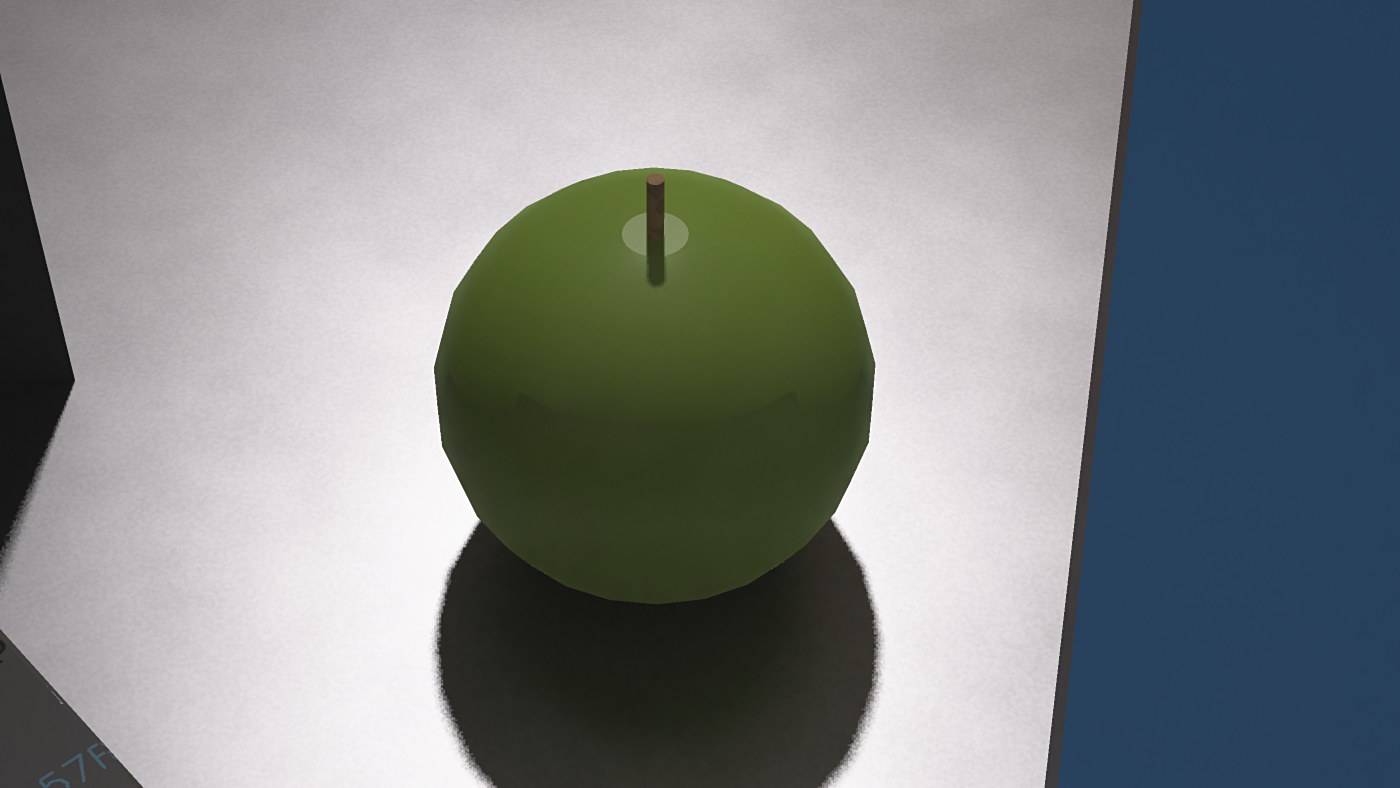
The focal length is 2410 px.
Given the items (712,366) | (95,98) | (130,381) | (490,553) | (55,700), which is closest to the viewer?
(55,700)

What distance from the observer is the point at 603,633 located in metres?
0.37

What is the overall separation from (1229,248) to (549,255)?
4.461ft

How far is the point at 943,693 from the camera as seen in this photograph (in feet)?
1.18

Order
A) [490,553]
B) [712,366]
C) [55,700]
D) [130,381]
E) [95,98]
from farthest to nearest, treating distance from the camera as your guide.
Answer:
[95,98], [130,381], [490,553], [712,366], [55,700]

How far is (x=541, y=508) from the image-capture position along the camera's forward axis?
13.35 inches

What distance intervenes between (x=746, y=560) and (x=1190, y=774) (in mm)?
1044

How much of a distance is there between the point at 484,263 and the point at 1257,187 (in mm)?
1408

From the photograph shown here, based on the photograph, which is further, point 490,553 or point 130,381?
point 130,381

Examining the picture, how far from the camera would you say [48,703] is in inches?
10.83

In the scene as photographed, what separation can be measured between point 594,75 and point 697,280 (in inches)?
5.38

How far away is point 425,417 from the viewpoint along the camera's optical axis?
399 mm

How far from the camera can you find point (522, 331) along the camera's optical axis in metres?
0.34

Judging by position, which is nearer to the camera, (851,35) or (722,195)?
(722,195)

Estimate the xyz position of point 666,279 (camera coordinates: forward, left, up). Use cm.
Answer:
(33.5, 0.5, 1.6)

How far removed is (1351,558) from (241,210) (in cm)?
112.9

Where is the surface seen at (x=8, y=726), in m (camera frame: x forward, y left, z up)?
(0.273, 0.078, -0.038)

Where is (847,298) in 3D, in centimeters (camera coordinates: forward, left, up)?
(35.2, -2.2, 1.4)

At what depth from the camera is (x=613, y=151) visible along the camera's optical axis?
1.468 ft

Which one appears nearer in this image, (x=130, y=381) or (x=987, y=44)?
(x=130, y=381)

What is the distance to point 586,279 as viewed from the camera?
33.6 centimetres

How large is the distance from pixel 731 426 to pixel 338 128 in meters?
0.15

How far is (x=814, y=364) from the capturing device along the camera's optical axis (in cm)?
33.9
